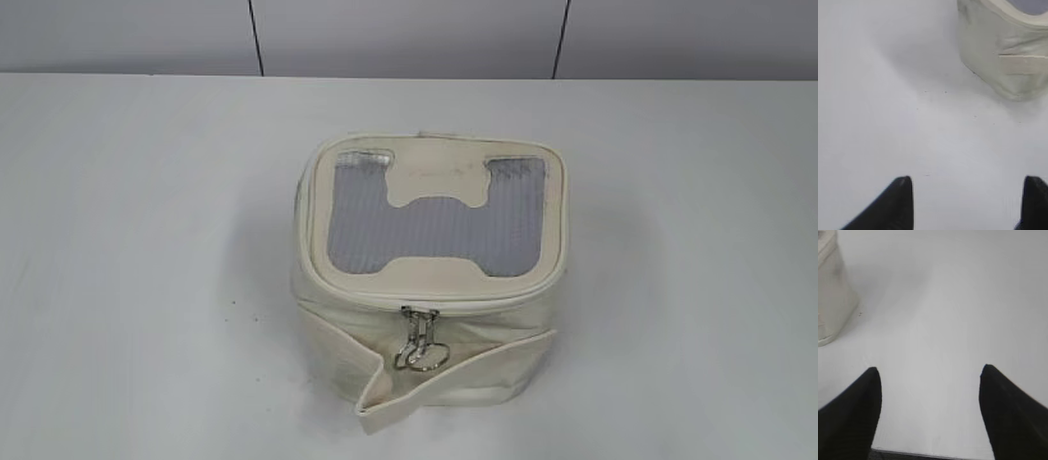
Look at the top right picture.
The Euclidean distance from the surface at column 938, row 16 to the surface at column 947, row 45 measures 0.07 m.
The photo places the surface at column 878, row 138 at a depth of 0.42 m.
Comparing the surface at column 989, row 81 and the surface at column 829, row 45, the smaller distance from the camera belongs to the surface at column 989, row 81.
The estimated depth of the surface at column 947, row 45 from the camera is 0.51 m.
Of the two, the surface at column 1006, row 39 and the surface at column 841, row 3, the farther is the surface at column 841, row 3.
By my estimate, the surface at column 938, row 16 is 0.56 m from the camera.
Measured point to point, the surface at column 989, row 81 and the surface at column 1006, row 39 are 0.10 m apart.
